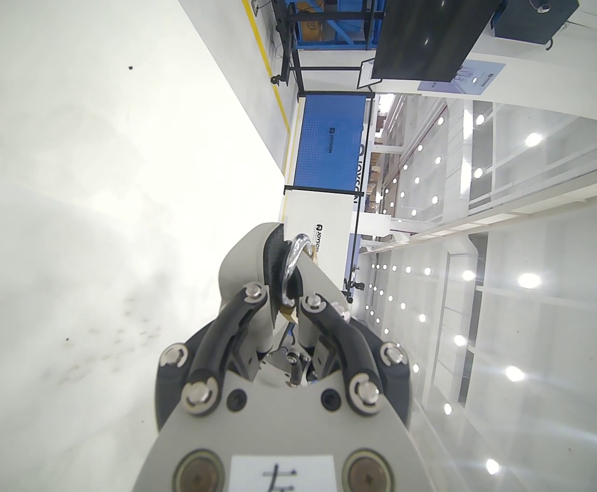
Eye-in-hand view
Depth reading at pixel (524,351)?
11 ft
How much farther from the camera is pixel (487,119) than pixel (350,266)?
2 ft
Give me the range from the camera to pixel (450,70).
6 ft
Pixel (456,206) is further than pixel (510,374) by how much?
3 ft
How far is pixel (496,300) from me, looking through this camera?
12 ft
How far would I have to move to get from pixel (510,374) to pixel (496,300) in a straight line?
4 ft
